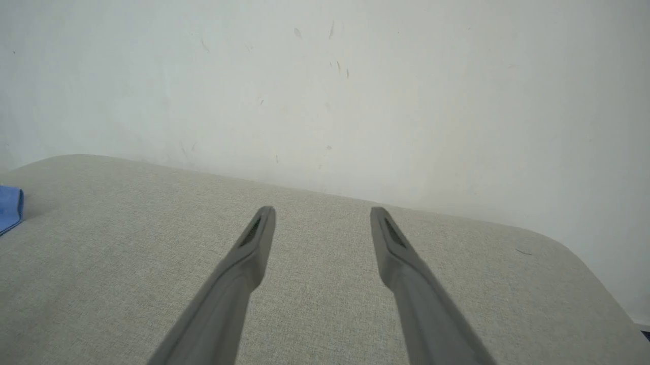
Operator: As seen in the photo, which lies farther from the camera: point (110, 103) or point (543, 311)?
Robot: point (110, 103)
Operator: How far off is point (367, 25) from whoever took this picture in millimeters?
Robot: 415 mm
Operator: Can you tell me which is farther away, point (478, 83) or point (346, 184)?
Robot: point (346, 184)
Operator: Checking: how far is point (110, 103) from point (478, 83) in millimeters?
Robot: 852 mm
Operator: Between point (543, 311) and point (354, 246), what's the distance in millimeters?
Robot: 218 mm
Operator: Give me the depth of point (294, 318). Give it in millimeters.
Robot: 231 mm
